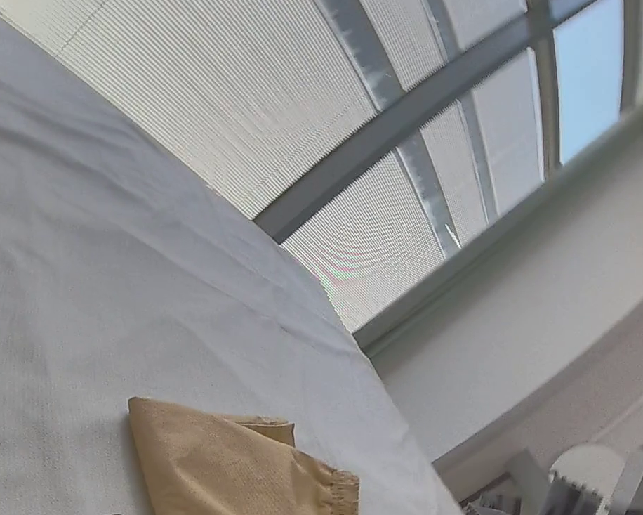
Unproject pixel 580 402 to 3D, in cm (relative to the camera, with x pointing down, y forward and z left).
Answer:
(89.9, 208.3, -180.5)

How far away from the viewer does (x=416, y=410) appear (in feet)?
6.358

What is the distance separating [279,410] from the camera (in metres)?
0.454

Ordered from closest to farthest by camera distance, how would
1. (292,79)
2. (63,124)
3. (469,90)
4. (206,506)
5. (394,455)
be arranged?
(206,506) → (63,124) → (394,455) → (292,79) → (469,90)

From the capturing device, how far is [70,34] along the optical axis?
2.641ft

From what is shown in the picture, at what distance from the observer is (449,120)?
62.96 inches

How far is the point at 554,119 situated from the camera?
1.954 metres

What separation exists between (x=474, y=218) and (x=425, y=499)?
1714 mm

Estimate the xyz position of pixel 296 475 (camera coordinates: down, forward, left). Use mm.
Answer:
(202, 300, 21)

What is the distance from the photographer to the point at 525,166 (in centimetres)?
206.1

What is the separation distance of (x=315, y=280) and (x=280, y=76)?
868mm

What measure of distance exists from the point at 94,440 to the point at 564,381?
249.9cm

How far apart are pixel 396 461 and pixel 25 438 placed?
0.752m

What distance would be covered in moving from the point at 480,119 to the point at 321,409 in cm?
162.5

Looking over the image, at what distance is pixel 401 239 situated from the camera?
1.893 metres

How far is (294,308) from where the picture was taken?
94.3 cm

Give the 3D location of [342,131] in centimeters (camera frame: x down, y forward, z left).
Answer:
(-51.9, 150.6, -9.1)

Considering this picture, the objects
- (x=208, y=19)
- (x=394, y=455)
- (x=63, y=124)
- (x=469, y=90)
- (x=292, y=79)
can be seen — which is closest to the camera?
(x=63, y=124)

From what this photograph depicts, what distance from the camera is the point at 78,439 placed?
18.3cm

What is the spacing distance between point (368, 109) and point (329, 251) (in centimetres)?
64.1

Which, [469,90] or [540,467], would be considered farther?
[540,467]

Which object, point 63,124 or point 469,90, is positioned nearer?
point 63,124
